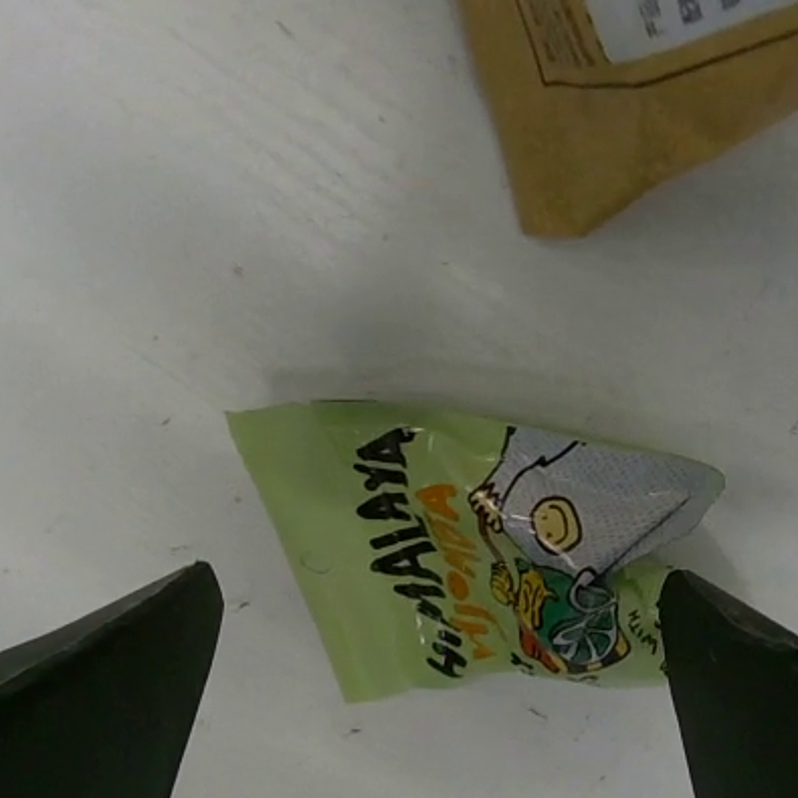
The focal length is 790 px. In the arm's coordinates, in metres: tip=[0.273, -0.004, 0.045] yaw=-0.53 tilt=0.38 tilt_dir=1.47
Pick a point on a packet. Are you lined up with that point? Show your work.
Packet: pixel (459, 546)
Spot straight below the gripper: (455, 533)
Error right in the image ≈ 0.000 m
Error up in the image ≈ -0.004 m
Image right, in the arm's axes = (cos(yaw), sin(yaw)) = (cos(-0.53), sin(-0.53)) = (0.863, -0.506)
Image up, in the arm's axes = (-sin(yaw), cos(yaw)) = (0.506, 0.863)
Move = error right × image right + error up × image up = 0.000 × (0.863, -0.506) + (-0.004) × (0.506, 0.863) = (-0.002, -0.003) m
Target = tip + move = (0.273, -0.004) + (-0.002, -0.003) = (0.271, -0.007) m
Distance to move = √((-0.002)² + (-0.003)²) = 0.004 m
Lined up (within 0.02 m)? 0.004 < 0.02, so yes
